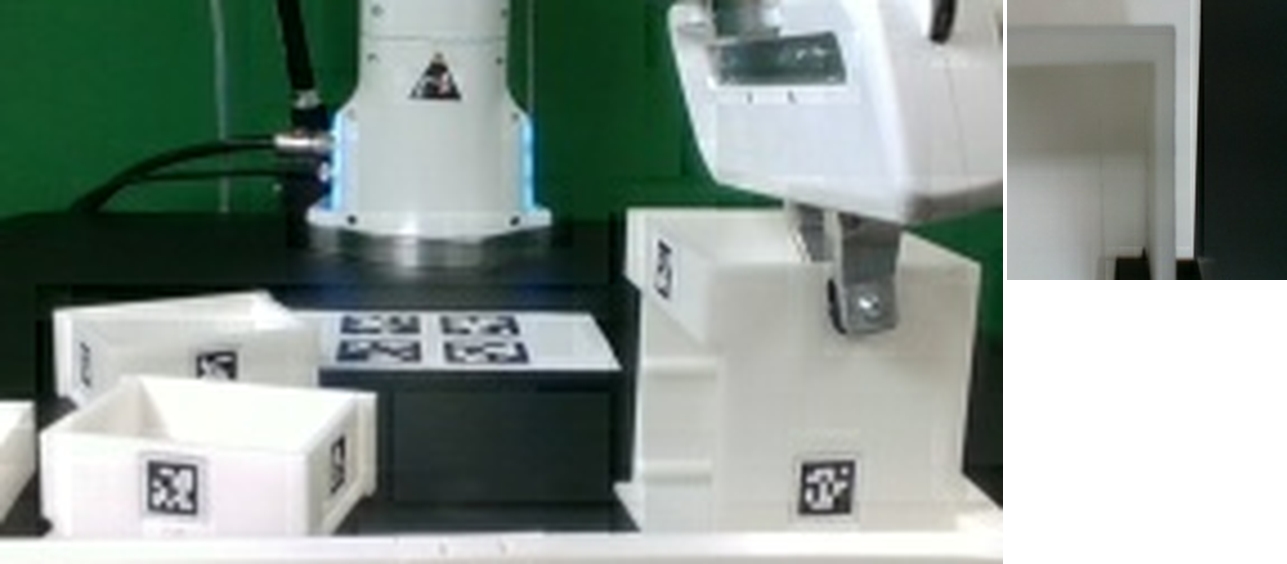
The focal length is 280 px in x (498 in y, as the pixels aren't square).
farther target (the spot at pixel (1168, 2), the spot at pixel (1212, 184))	spot at pixel (1212, 184)
farther target (the spot at pixel (1178, 185), the spot at pixel (1229, 62))	spot at pixel (1229, 62)
farther target (the spot at pixel (1266, 97), the spot at pixel (1025, 14))	spot at pixel (1266, 97)
range to the spot at pixel (1210, 53) (meters)	0.180
